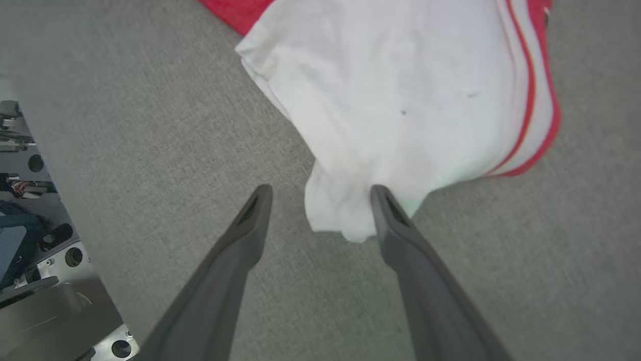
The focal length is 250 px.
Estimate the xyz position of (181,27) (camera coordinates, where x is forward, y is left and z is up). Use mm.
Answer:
(127, 74, 81)

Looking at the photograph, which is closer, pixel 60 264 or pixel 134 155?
pixel 134 155

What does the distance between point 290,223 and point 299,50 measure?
0.08 meters

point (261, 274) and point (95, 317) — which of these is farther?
point (95, 317)

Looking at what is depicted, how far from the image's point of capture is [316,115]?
0.11 m

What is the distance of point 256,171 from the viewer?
12.6 cm

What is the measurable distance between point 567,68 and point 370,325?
0.17 m

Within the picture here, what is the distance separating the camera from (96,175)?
13.1cm

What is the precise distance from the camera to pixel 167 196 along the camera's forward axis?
12.9 cm

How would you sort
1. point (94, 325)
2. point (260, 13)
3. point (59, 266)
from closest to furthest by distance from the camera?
1. point (260, 13)
2. point (94, 325)
3. point (59, 266)

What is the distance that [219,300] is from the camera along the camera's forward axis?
2.46 inches

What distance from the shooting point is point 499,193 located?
124 millimetres

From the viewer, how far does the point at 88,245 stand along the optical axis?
0.13m

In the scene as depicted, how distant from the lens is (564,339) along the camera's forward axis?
0.12 metres

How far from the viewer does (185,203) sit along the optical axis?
0.13 metres

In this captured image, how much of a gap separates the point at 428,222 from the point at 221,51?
13.6 cm

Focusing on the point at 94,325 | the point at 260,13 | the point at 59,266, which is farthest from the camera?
the point at 59,266

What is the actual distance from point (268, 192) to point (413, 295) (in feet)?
0.20

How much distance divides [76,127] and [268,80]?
113 mm

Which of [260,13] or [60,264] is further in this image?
[60,264]

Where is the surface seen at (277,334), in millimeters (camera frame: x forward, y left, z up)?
(126, 22, -79)

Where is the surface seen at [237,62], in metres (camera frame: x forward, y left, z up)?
(0.126, 0.043, 0.061)

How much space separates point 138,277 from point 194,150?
75 mm
